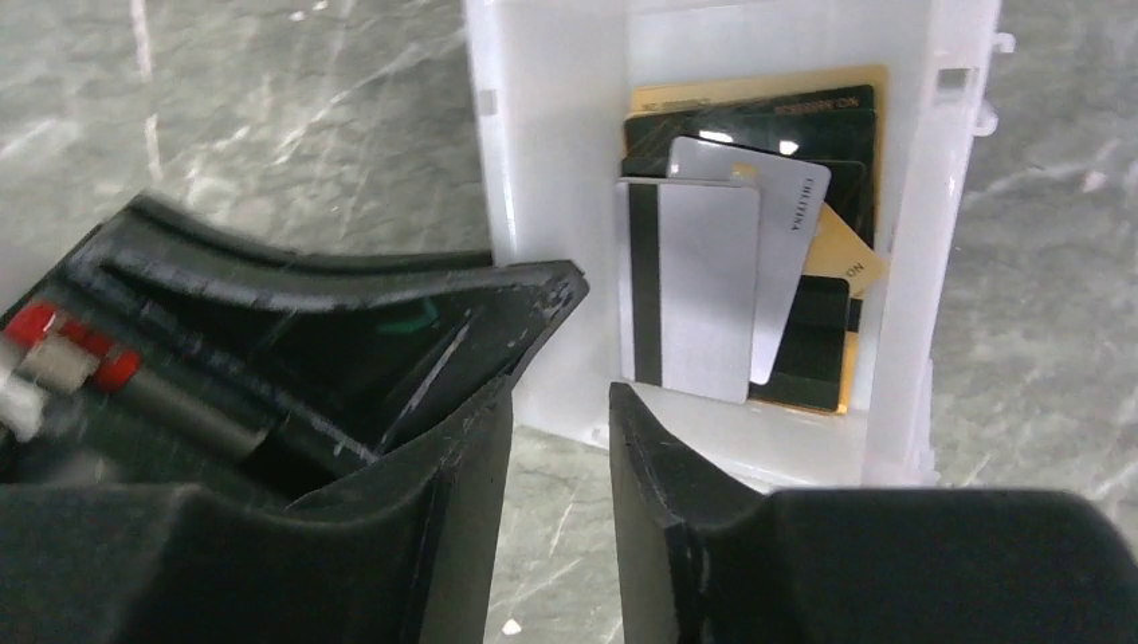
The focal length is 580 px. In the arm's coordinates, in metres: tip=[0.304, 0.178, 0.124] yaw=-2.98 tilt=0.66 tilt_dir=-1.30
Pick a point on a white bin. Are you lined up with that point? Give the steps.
White bin: at (562, 52)
Going straight down, the gripper lands at: (590, 307)
Gap right in the image ≈ -0.004 m
Gap up in the image ≈ 0.093 m
Image right, in the arm's axes = (cos(yaw), sin(yaw)) = (cos(-2.98), sin(-2.98)) = (-0.987, -0.161)
Image up, in the arm's axes = (-sin(yaw), cos(yaw)) = (0.161, -0.987)
Move = gap right · image right + gap up · image up = -0.004 · (-0.987, -0.161) + 0.093 · (0.161, -0.987) = (0.019, -0.091) m
Goal = tip + move = (0.304, 0.178) + (0.019, -0.091) = (0.323, 0.087) m
Distance to move = √(0.019² + (-0.091)²) = 0.093 m
Lined up (within 0.02 m)? 0.093 ≥ 0.02, so no
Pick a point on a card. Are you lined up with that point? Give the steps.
Card: at (685, 220)
Going straight down, the gripper lands at: (590, 307)
Gap right in the image ≈ 0.036 m
Gap up in the image ≈ 0.041 m
Image right, in the arm's axes = (cos(yaw), sin(yaw)) = (cos(-2.98), sin(-2.98)) = (-0.987, -0.161)
Image up, in the arm's axes = (-sin(yaw), cos(yaw)) = (0.161, -0.987)
Move = gap right · image right + gap up · image up = 0.036 · (-0.987, -0.161) + 0.041 · (0.161, -0.987) = (-0.029, -0.046) m
Goal = tip + move = (0.304, 0.178) + (-0.029, -0.046) = (0.275, 0.132) m
Distance to move = √((-0.029)² + (-0.046)²) = 0.054 m
Lined up (within 0.02 m)? 0.054 ≥ 0.02, so no
